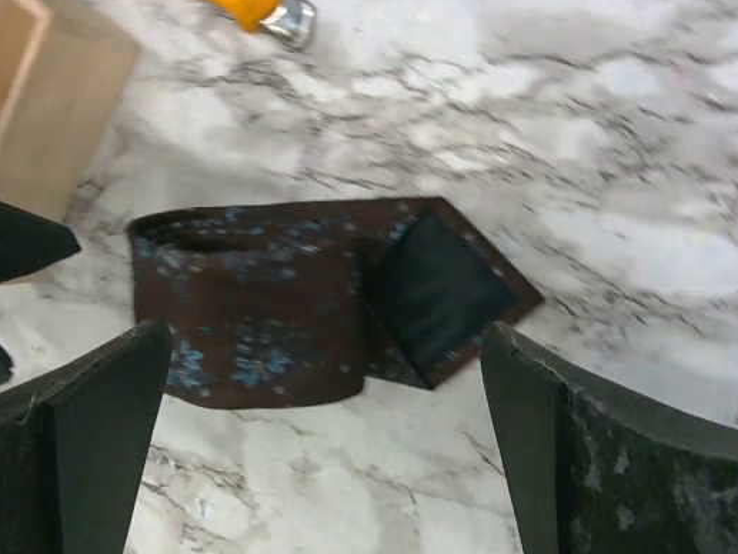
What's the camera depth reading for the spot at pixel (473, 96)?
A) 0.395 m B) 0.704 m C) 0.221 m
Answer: C
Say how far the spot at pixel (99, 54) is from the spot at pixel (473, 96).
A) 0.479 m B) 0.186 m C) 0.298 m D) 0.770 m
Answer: B
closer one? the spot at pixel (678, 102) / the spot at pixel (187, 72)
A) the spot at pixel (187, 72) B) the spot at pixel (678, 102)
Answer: B
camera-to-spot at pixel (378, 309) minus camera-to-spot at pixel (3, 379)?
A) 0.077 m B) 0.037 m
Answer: A
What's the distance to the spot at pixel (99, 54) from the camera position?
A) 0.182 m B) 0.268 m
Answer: B
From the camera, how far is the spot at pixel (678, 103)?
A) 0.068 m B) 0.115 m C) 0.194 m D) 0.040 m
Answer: C
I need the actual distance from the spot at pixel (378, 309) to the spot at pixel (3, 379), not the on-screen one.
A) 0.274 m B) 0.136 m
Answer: B
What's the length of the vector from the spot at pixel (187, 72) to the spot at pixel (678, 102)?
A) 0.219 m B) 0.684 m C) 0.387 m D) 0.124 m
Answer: A
